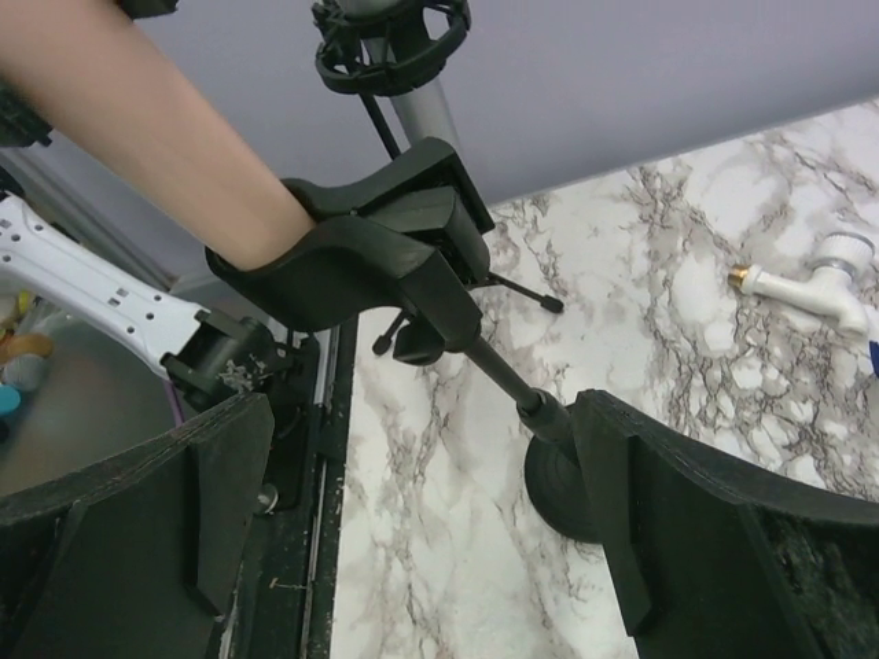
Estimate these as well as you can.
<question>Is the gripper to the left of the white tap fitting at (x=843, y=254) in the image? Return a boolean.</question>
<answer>True</answer>
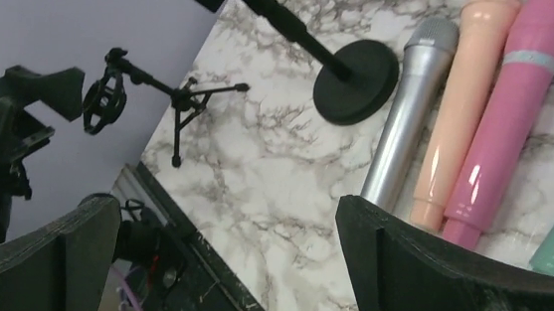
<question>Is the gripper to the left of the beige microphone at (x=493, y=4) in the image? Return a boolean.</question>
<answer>True</answer>
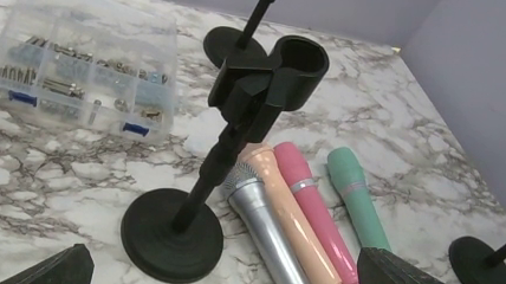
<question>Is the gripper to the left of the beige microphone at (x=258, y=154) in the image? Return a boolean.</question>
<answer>True</answer>
